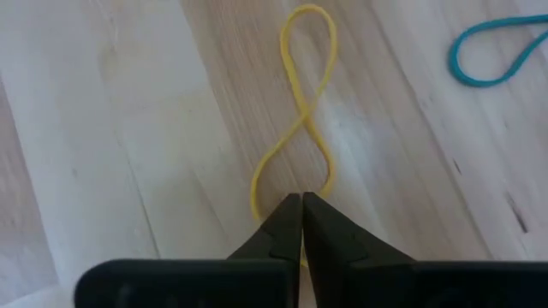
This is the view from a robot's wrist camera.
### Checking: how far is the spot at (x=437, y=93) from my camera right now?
10.5 centimetres or so.

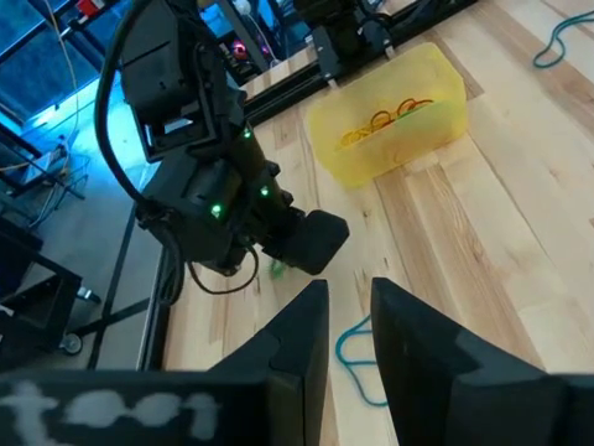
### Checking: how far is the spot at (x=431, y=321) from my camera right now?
7.7 centimetres or so.

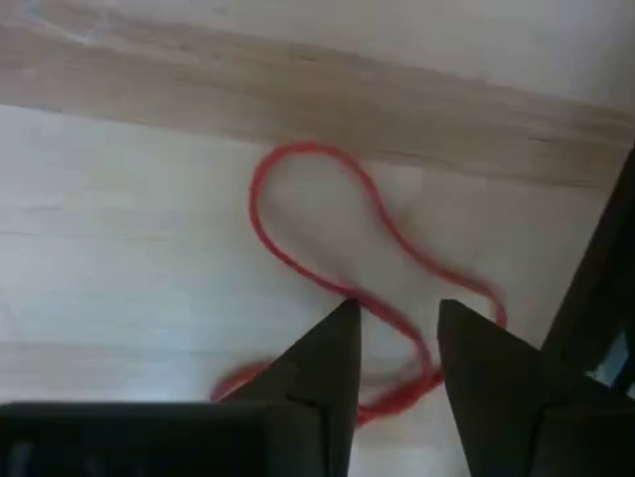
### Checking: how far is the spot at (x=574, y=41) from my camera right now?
9.2 centimetres or so.

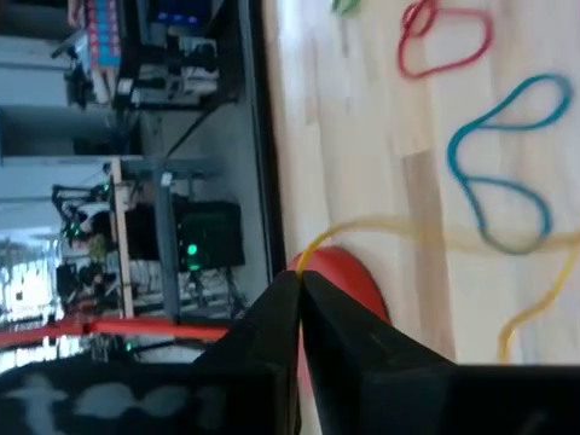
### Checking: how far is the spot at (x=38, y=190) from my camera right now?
356.8 centimetres or so.

